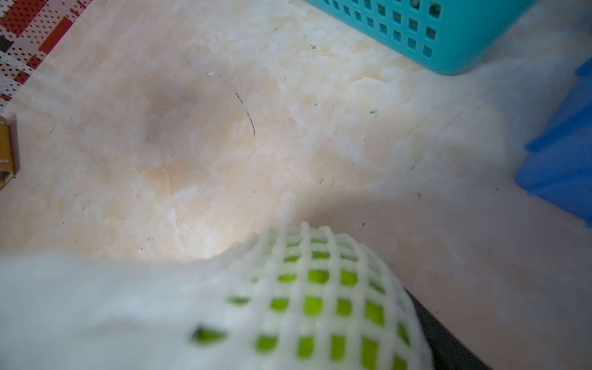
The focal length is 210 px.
Which is closer to the camera if you compare the spot at (x=117, y=144) and the spot at (x=486, y=75)? Tell me briefly. It's the spot at (x=486, y=75).
How distant is the spot at (x=450, y=12) from the spot at (x=354, y=117)? Tell me briefly. Straight line: 2.6 in.
Give me the range from the camera to the spot at (x=354, y=117). Tell me briefly. About 5.7 in.
Is the distance from the camera to the spot at (x=339, y=174) smaller than the distance from the camera to the spot at (x=450, y=12)? Answer yes or no. no
